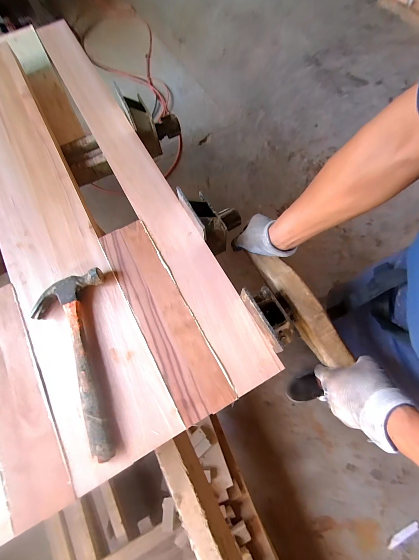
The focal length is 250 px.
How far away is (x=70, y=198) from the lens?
52.0cm

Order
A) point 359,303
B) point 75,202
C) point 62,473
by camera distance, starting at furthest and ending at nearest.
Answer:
point 75,202 → point 359,303 → point 62,473

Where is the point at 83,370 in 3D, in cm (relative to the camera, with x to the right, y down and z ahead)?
(-20.0, 14.3, 38.8)

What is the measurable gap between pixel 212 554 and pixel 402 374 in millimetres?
441

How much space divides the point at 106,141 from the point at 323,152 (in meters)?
1.33

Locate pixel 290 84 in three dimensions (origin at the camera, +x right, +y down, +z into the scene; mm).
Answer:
(488, -1169, 1475)

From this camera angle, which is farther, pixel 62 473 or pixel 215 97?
pixel 215 97

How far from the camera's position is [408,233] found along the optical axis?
1.25 m

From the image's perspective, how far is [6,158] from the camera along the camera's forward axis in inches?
23.82

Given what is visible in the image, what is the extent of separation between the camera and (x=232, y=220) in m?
0.54

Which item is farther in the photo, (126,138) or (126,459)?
(126,138)

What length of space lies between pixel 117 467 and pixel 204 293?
29.1cm

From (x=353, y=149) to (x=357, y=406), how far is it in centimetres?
35.6

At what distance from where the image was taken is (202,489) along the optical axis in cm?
46.1

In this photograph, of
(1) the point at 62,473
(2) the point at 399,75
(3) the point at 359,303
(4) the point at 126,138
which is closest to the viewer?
(1) the point at 62,473

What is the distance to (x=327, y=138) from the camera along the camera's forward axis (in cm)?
145.3

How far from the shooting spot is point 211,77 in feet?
4.52

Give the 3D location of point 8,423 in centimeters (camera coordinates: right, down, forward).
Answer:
(-31.3, 22.4, 38.3)

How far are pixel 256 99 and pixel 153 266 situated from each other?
4.780ft

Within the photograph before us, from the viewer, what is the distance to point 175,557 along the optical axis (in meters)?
0.79

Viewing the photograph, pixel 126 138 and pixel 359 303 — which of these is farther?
pixel 126 138

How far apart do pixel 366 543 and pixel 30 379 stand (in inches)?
55.99

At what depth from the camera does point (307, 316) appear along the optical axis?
1.448 ft
